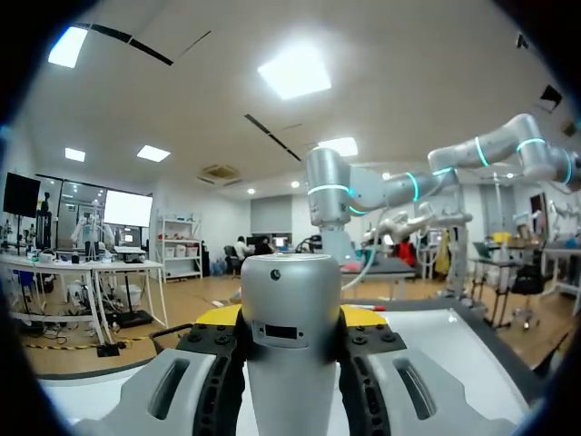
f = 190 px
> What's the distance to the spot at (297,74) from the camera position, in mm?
1473 millimeters
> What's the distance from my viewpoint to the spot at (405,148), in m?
2.942 meters
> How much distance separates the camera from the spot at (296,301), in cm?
7.4 centimeters
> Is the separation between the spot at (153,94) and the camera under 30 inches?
No
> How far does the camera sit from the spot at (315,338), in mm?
73 millimeters
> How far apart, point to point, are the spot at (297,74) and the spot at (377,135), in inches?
70.2 inches
